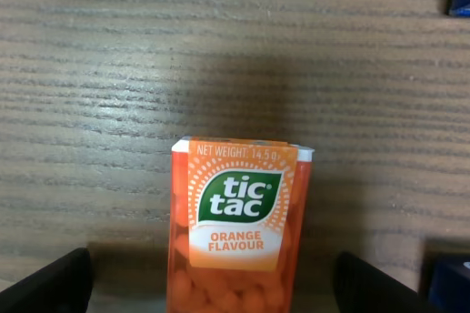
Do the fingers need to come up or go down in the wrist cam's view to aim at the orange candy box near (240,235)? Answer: up
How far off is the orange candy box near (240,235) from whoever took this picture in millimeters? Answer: approximately 76 millimetres
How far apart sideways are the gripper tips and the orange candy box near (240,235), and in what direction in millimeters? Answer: 9 millimetres right
